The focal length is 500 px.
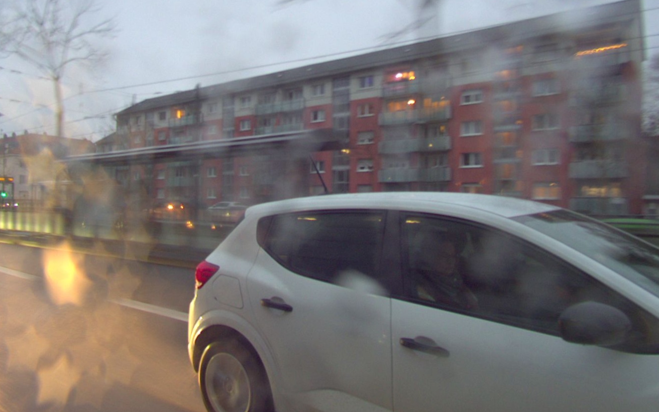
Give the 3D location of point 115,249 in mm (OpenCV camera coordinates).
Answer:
(-5419, 1089, 12087)

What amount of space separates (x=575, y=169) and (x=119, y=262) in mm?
36607

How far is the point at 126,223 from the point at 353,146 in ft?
23.4

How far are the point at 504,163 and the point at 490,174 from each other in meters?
1.38

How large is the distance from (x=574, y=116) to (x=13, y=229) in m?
38.0

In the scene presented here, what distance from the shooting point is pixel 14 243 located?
48.9 feet

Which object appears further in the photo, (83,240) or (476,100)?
(476,100)

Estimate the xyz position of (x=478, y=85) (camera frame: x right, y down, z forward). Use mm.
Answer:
(12390, -9857, 43046)

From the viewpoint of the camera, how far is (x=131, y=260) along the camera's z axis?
36.4 feet

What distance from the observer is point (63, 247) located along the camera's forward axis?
13146 mm

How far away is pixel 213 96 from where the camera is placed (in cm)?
6049

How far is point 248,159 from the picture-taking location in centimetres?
1035

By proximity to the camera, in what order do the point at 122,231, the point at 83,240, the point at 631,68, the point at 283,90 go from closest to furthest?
1. the point at 122,231
2. the point at 83,240
3. the point at 631,68
4. the point at 283,90

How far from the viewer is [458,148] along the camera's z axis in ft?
144

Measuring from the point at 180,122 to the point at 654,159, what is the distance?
50.4 meters

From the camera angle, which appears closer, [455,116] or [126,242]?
[126,242]

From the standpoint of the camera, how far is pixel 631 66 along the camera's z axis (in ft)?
122

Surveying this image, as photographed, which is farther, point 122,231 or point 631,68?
point 631,68

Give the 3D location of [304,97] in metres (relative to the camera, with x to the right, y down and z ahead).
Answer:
(-2.69, -11.29, 53.02)

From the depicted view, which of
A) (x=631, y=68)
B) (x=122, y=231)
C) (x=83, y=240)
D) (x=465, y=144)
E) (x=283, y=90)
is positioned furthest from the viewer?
(x=283, y=90)

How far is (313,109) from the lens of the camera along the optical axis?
5237 cm

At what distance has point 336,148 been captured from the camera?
438 inches

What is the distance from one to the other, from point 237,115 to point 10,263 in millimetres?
49682
